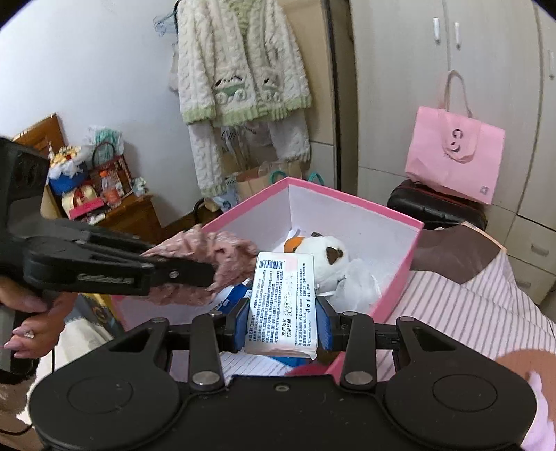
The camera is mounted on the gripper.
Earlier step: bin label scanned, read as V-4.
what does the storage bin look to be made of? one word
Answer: plastic
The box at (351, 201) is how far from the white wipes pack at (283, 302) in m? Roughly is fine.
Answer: 0.22 m
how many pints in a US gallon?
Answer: There are 8 US pints in a US gallon.
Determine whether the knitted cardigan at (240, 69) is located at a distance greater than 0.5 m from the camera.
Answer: Yes
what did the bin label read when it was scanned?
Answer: V-4
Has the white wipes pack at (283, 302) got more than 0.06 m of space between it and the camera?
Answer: Yes
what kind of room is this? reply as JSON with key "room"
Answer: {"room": "bedroom"}
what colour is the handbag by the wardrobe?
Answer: light pink
